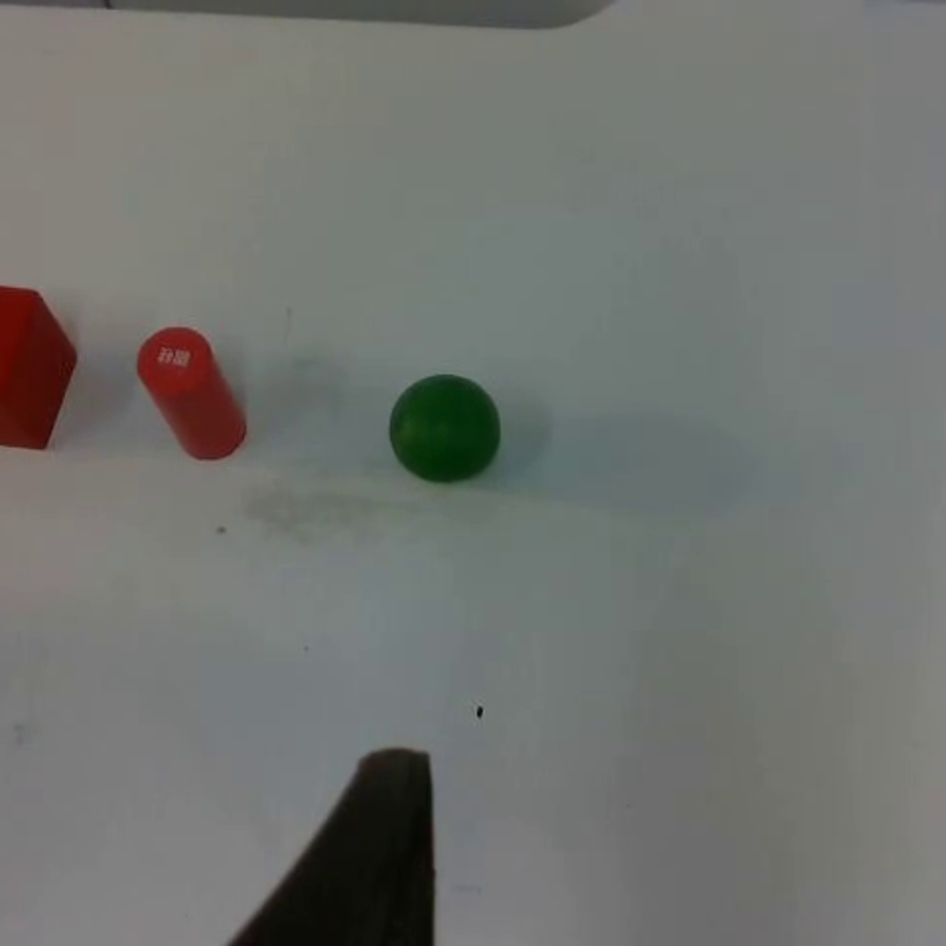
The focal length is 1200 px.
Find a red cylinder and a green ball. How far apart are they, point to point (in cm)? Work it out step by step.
Red cylinder: at (180, 375), depth ≈ 45.4 cm
Green ball: at (442, 424), depth ≈ 46.5 cm
Offset across the image ≈ 10.0 cm
Depth offset = 46.5 - 45.4 = 1.1 cm
Distance = √(offset across the image² + depth offset²) = √(10.0² + 1.1²) = 10.1 cm
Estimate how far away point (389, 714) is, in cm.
45.4
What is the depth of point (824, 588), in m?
0.468
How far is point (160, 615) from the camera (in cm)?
47.6
